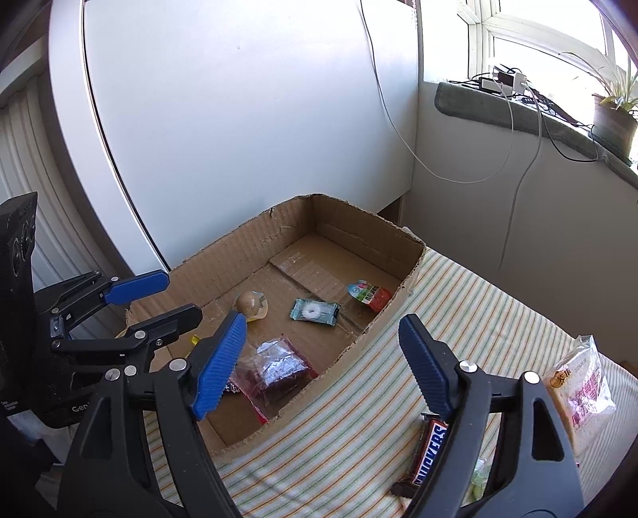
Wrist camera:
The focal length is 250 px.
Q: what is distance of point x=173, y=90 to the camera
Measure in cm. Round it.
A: 18 cm
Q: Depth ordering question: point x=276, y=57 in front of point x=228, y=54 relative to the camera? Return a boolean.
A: false
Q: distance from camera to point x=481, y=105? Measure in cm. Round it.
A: 38 cm
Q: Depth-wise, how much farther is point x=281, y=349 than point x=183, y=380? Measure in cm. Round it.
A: 11 cm
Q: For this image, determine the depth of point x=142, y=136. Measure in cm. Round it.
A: 18 cm
